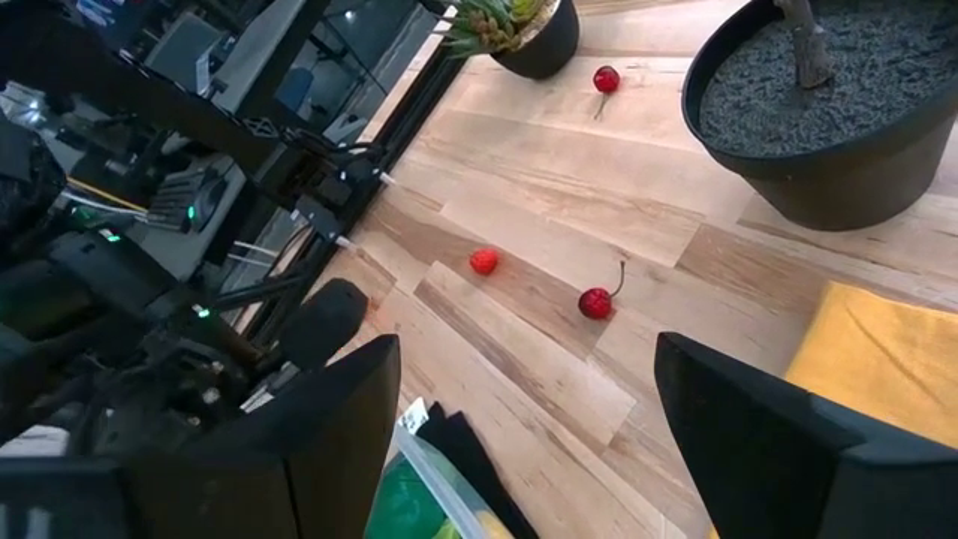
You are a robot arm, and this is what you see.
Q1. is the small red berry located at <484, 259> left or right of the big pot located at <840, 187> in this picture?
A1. left

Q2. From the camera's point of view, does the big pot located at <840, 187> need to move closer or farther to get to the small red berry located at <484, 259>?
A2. farther

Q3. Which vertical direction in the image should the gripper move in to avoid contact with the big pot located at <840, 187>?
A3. down

